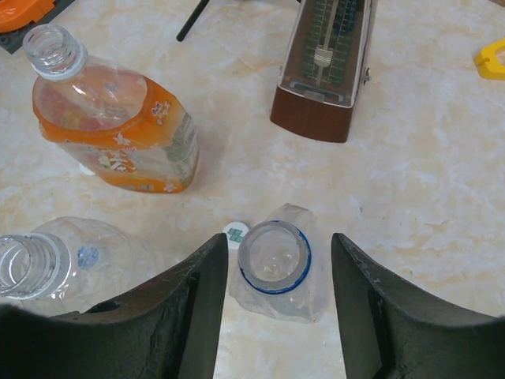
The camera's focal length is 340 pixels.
Q: How much further along its pointing direction must the tool tip go to reach the level of the blue label? Use centimeters.
A: about 1.3 cm
Q: Report the distance the squat orange bottle lies ahead of the fingertips along the gripper's heading. Use centimeters.
A: about 10.8 cm
Q: If I wanted my jaws lined up with the blue label, how far would I slide sideways? Use centimeters.
A: left 10.5 cm
Q: Which way is the squat orange bottle from the gripper, left or right?
A: left
